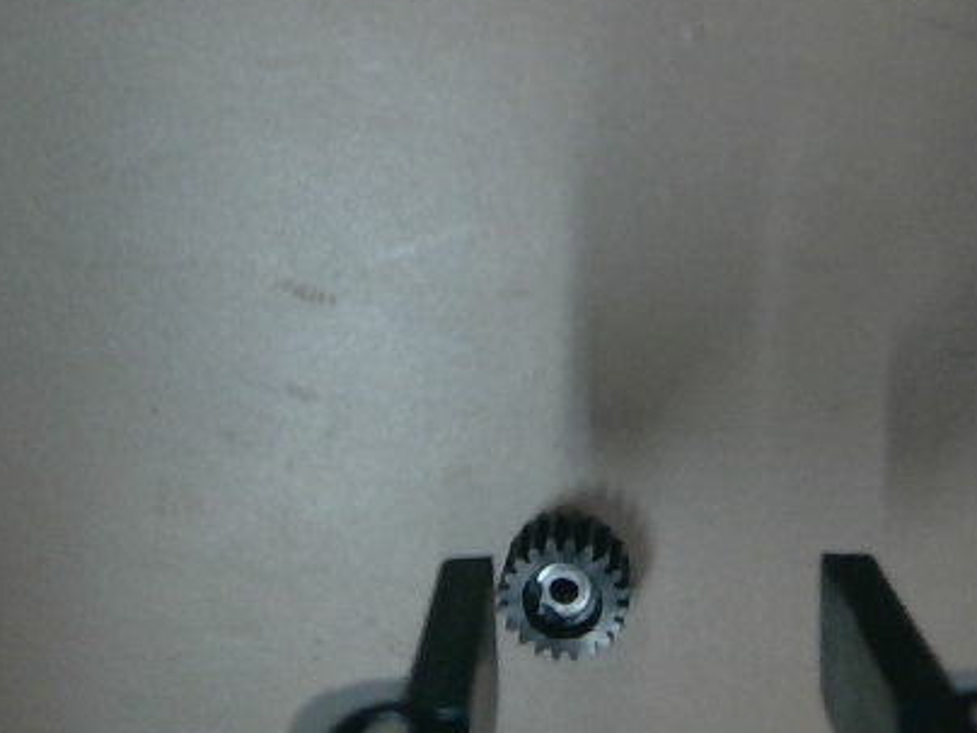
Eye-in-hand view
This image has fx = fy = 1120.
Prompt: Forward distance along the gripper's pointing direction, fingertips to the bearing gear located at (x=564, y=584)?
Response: 2.7 cm

